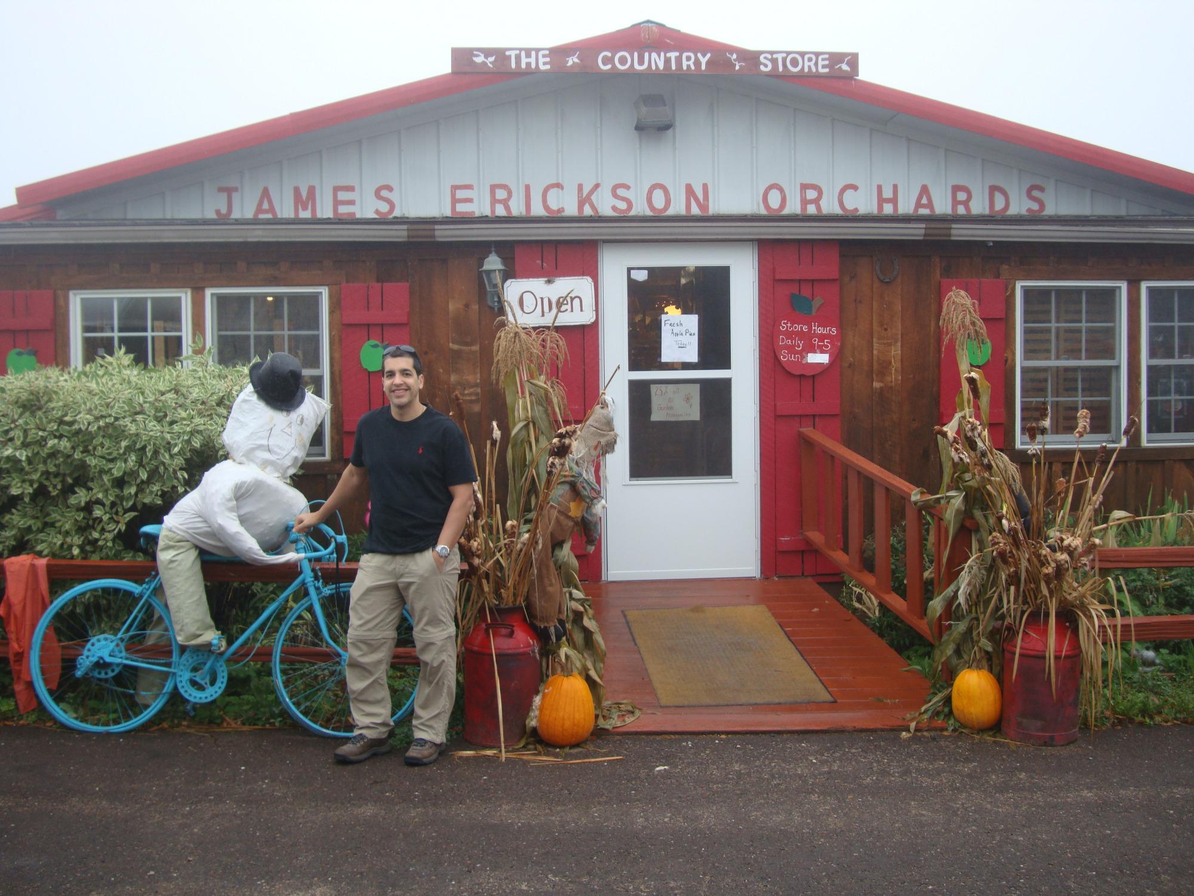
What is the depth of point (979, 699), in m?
4.770
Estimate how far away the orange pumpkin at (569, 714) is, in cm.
458.6
